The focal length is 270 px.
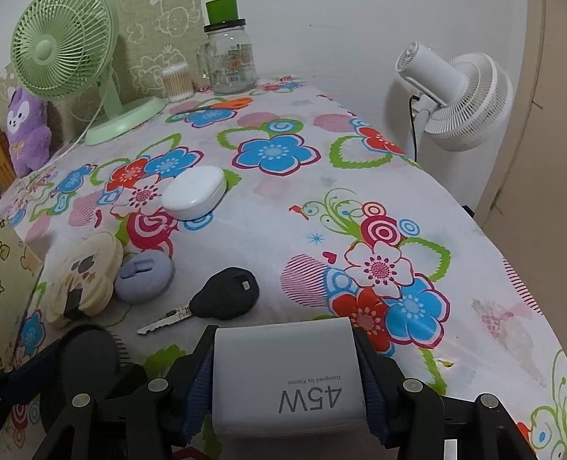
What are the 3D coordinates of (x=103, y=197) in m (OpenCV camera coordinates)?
(-0.190, -0.040, 0.242)

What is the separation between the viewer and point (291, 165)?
9.29 inches

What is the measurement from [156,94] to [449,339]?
660 mm

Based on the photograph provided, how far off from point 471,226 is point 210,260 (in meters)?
0.189

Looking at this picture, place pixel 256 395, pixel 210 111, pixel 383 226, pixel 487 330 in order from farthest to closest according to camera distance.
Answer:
pixel 210 111 → pixel 383 226 → pixel 487 330 → pixel 256 395

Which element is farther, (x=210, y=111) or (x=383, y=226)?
(x=210, y=111)

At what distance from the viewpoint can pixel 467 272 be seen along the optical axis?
141 millimetres

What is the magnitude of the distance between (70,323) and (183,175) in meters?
0.143

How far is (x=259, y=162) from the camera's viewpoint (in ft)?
0.804

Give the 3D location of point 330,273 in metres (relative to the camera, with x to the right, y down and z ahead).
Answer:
(0.027, 0.024, 0.151)

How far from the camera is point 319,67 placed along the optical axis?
1.884 ft

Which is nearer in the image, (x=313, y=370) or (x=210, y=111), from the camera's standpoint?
(x=313, y=370)

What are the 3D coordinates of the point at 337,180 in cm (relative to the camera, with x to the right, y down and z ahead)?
(4.3, -4.1, 21.5)

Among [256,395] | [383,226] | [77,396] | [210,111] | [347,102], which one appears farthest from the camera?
[347,102]

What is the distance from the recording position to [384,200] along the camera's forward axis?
194 mm

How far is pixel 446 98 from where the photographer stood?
19.32 inches

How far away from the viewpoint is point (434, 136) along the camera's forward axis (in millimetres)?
548

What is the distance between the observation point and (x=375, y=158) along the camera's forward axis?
240 mm

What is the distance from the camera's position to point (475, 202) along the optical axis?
3.510ft

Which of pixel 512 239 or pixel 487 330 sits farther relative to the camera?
pixel 512 239

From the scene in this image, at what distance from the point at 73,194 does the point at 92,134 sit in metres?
0.203

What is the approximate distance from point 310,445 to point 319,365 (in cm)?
4.0
